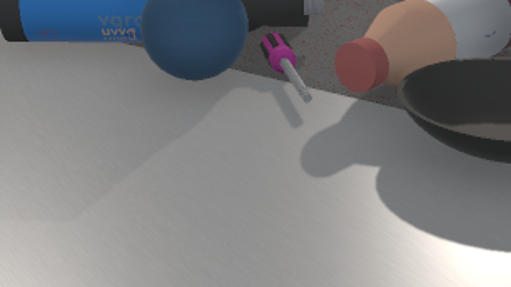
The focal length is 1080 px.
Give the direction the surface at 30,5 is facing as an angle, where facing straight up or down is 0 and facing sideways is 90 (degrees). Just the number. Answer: 90
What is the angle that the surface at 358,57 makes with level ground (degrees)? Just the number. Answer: 89
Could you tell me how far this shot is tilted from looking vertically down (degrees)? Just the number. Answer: 66
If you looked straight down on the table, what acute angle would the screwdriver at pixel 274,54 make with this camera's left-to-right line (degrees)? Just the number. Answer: 79
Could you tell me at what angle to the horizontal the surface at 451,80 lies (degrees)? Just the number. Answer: 49
